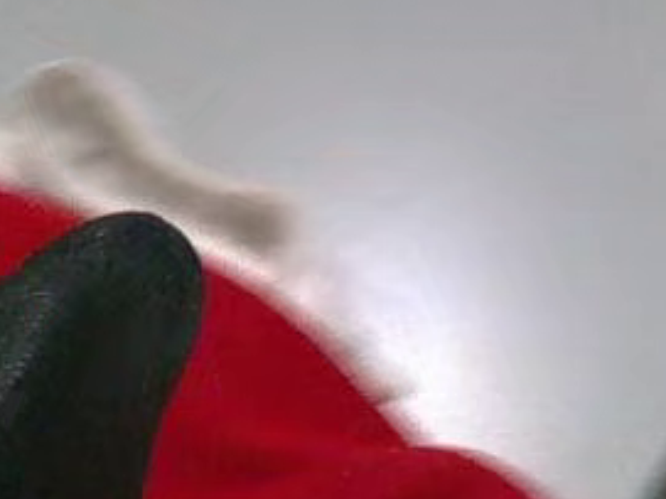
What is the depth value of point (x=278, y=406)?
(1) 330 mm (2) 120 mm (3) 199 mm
(3) 199 mm
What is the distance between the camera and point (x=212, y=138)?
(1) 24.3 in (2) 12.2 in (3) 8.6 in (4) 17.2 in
(2) 12.2 in
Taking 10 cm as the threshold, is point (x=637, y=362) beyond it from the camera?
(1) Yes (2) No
(1) Yes
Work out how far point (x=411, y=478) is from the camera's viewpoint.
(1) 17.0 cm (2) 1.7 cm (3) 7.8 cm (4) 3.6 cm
(1) 17.0 cm
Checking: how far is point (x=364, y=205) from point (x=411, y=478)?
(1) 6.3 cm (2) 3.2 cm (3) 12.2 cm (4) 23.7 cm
(3) 12.2 cm
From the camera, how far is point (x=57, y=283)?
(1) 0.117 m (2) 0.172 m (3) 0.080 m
(3) 0.080 m
